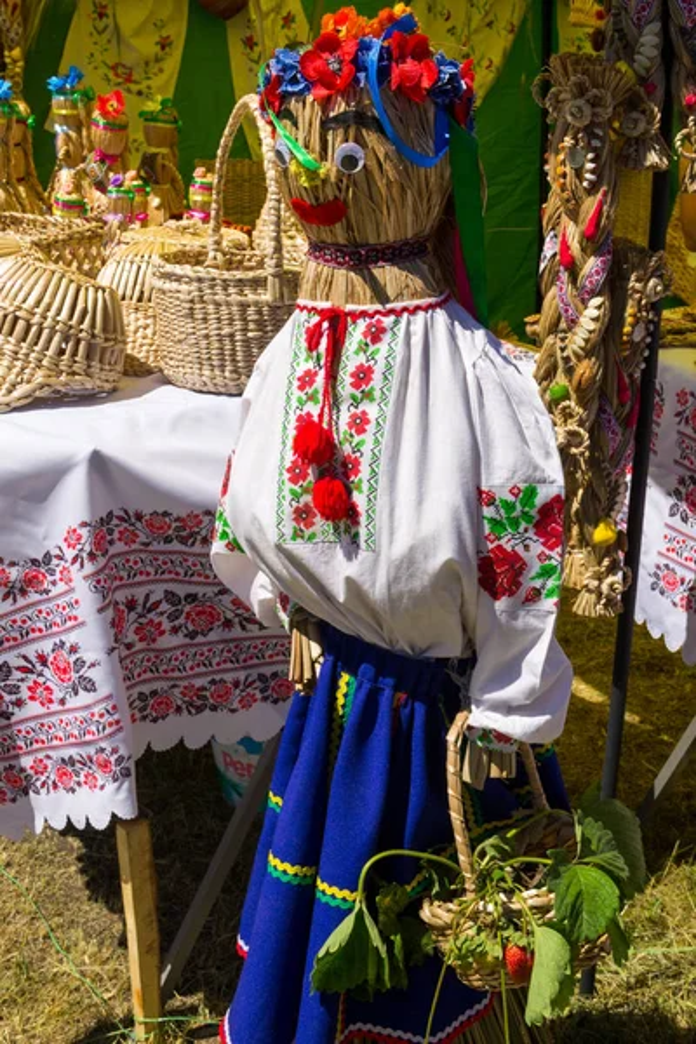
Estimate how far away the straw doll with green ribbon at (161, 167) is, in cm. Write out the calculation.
Edges: (153, 101), (165, 219)
True size ≈ 26.0 cm
Apparent size = √((165 − 153)² + (219 − 101)²) = 119 px
Focal length ≈ 1180 px
Distance from the camera = focal length × true size ÷ apparent size = 1180 × 26.0 ÷ 119 = 257.8 cm
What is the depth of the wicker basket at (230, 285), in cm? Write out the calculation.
Edges: (254, 96), (194, 391)
True size ≈ 39.5 cm
Apparent size = √((254 − 194)² + (391 − 96)²) = 301 px
Distance from the camera = focal length × true size ÷ apparent size = 1180 × 39.5 ÷ 301 = 154.9 cm
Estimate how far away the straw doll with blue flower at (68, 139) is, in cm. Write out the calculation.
Edges: (69, 66), (72, 206)
True size ≈ 29.4 cm
Apparent size = √((72 − 69)² + (206 − 66)²) = 140 px
Distance from the camera = focal length × true size ÷ apparent size = 1180 × 29.4 ÷ 140 = 247.8 cm
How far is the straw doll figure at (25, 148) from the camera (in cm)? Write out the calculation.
Edges: (14, 97), (34, 214)
True size ≈ 25.2 cm
Apparent size = √((34 − 14)² + (214 − 97)²) = 119 px
Distance from the camera = focal length × true size ÷ apparent size = 1180 × 25.2 ÷ 119 = 249.9 cm
